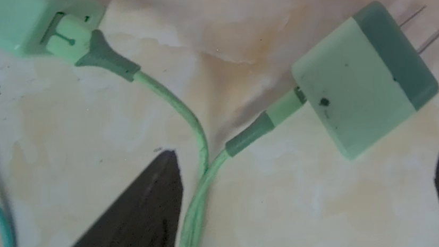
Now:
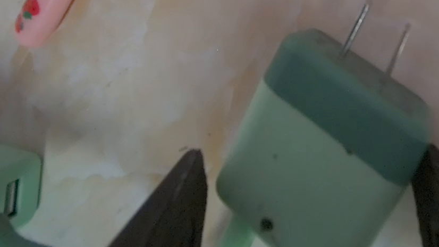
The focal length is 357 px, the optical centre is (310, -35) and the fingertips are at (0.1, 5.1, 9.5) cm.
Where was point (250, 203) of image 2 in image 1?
[317, 87]
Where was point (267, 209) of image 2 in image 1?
[328, 93]
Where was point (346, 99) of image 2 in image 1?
[402, 48]
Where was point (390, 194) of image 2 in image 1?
[409, 112]
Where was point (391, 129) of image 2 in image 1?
[424, 78]
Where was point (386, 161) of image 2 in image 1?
[414, 93]
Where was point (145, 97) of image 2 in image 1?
out of view
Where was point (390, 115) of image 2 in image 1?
[424, 70]
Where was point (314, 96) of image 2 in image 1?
[382, 38]
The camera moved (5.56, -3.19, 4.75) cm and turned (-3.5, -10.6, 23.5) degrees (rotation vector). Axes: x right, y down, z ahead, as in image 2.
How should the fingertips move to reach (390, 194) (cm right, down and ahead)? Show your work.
Same point in image 1: (409, 112)
Lens distortion: small
Corrected for the turn = (409, 112) rotated by (3.5, 10.6, -23.5) degrees = (531, 31)
Disparity in y = 31 - 194 = -163 px
Pixels from centre = 31 - (-35) = 66 px
Depth = (focal length * move down - pixels from centre * move ahead) / disparity = (357 * (-3.19) - 66 * 4.75) / (-163) = (-1138.83 - 313.5) / (-163) = -1452.33 / (-163) = 8.9 cm
Right of the camera ≈ 2.0 cm
Down from the camera ≈ 5.3 cm
From the fingertips = (right, down, depth) - fingertips = (2.0, 5.3, 8.9) - (0.1, 5.1, 9.5) = (1.9, 0.2, -0.6) cm
Between the fingers? yes
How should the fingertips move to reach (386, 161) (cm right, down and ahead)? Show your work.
Same point in image 1: (414, 93)
Lens distortion: small
Corrected for the turn = (414, 93) rotated by (3.5, 10.6, -23.5) degrees = (529, 10)
Disparity in y = 10 - 161 = -151 px
Pixels from centre = 10 - (-35) = 45 px
Depth = (focal length * move down - pixels from centre * move ahead) / disparity = (357 * (-3.19) - 45 * 4.75) / (-151) = (-1138.83 - 213.75) / (-151) = -1352.58 / (-151) = 9.0 cm
Right of the camera ≈ 1.9 cm
Down from the camera ≈ 4.6 cm
From the fingertips = (right, down, depth) - fingertips = (1.9, 4.6, 9.0) - (0.1, 5.1, 9.5) = (1.8, -0.5, -0.5) cm
Between the fingers? yes
